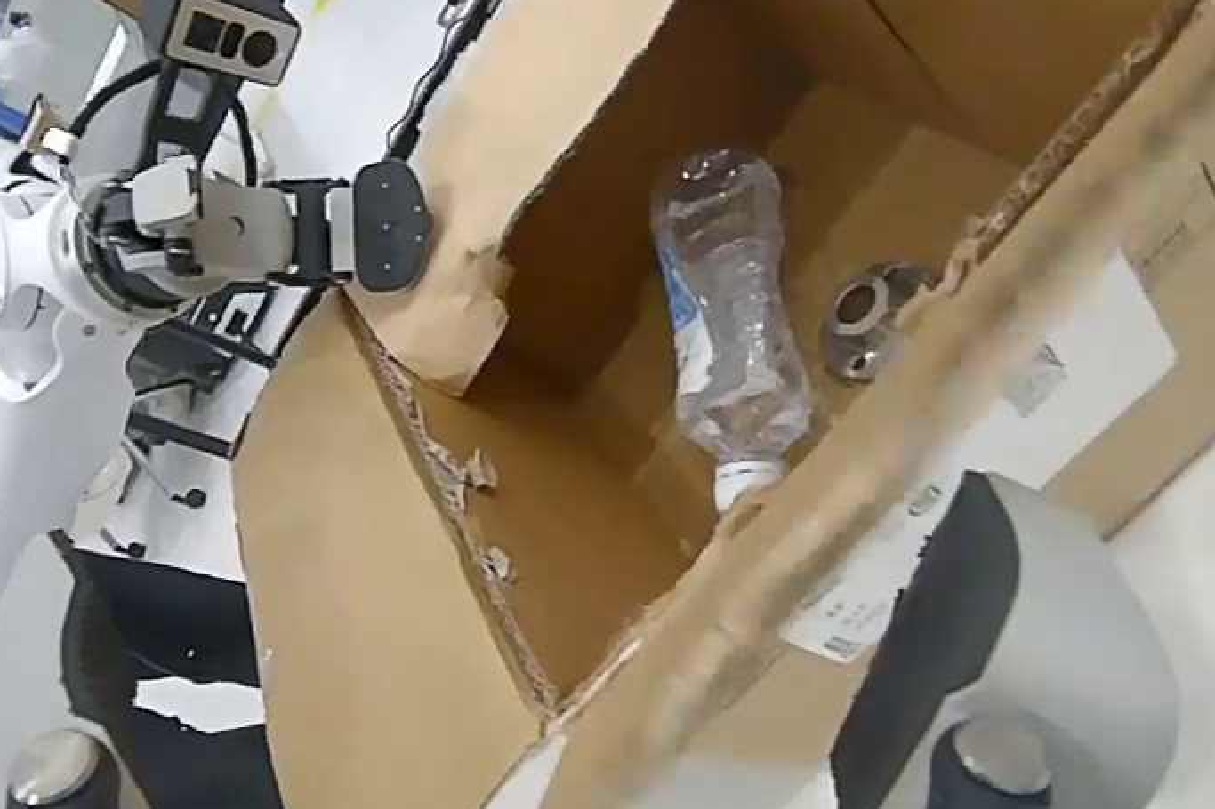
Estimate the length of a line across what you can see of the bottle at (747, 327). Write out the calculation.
Real span ≈ 5.2 cm
Edge pixels: (675, 339), (787, 321)
Span in pixels = √((787 − 675)² + (339 − 321)²) = 113 px
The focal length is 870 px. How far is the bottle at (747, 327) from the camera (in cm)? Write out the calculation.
Depth = focal length × real span / span in pixels = 870 × 5.2 / 113 = 40.0 cm
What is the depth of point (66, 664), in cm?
9.0
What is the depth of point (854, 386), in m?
0.381
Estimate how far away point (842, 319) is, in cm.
38.8
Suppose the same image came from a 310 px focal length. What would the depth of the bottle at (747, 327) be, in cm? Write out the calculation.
Depth = focal length × real span / span in pixels = 310 × 5.2 / 113 = 14.3 cm
